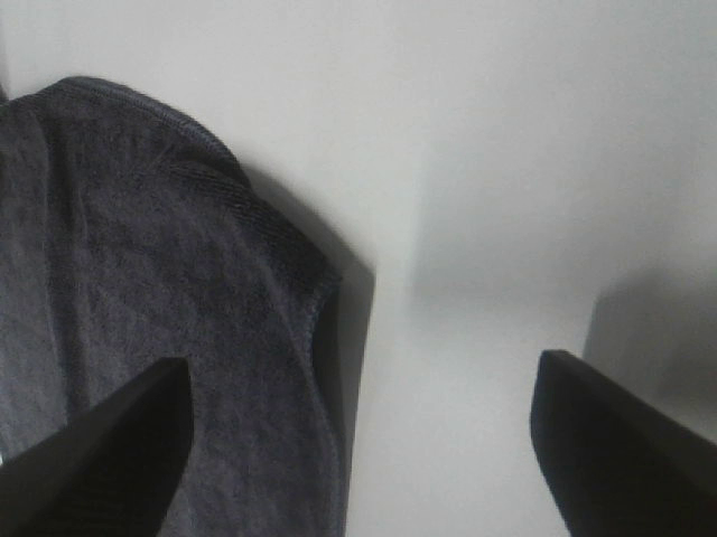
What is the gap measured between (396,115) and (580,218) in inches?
2.33

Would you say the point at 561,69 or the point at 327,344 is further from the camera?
the point at 327,344

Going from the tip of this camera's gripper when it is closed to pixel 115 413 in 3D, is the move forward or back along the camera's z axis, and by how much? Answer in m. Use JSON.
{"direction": "back", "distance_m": 0.031}

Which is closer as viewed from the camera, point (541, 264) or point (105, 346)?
point (541, 264)

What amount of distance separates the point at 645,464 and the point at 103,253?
0.260m

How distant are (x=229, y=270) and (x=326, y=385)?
0.204 ft

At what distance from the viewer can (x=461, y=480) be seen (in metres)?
0.174

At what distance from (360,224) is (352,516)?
0.110 m

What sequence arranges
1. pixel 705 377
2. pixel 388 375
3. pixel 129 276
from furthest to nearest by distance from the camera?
1. pixel 129 276
2. pixel 388 375
3. pixel 705 377

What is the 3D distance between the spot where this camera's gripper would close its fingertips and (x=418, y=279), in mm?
56

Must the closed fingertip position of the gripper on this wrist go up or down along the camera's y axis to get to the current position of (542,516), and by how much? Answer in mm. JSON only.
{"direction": "down", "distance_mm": 44}

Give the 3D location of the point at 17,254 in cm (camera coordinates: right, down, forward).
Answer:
(-20.7, 0.3, 34.3)

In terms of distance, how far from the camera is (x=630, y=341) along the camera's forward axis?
13.5cm

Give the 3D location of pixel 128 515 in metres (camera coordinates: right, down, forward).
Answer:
(-0.037, 0.043, 0.091)

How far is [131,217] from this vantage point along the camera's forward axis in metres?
0.255

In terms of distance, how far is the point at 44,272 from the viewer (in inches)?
12.52

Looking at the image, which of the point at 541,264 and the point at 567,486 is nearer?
the point at 567,486

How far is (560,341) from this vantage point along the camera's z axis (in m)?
0.145

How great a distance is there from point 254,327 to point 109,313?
0.361ft

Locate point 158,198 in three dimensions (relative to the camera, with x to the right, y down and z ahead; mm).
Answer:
(-83, -21, 234)

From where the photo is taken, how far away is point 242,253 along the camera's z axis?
0.204 metres

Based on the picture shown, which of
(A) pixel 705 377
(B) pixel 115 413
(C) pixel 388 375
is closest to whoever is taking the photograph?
(B) pixel 115 413

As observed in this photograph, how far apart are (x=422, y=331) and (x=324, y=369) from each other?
0.038 m

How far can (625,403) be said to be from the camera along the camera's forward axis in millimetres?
91

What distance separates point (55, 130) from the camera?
281mm

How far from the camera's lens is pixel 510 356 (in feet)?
0.508

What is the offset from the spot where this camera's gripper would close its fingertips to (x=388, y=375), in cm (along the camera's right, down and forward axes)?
(0.9, 1.0, 6.3)
